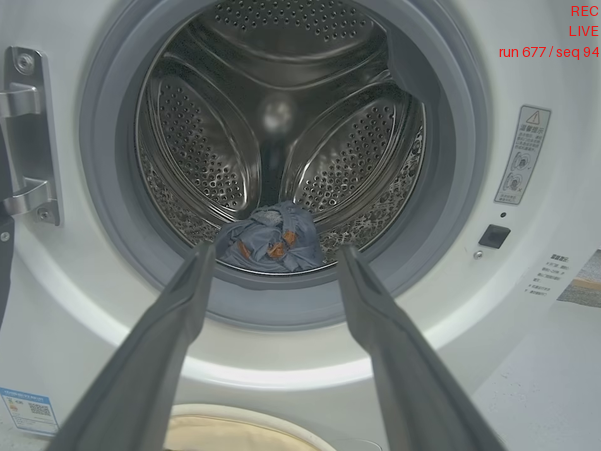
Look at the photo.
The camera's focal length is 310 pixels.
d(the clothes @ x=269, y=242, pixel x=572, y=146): 0.326 m
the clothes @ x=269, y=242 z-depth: 0.429 m
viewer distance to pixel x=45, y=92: 0.198 m
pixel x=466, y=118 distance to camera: 0.230 m
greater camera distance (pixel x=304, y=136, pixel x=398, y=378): Pixel x=304, y=136
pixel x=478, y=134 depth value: 0.239 m
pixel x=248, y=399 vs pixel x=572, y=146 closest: Pixel x=572, y=146
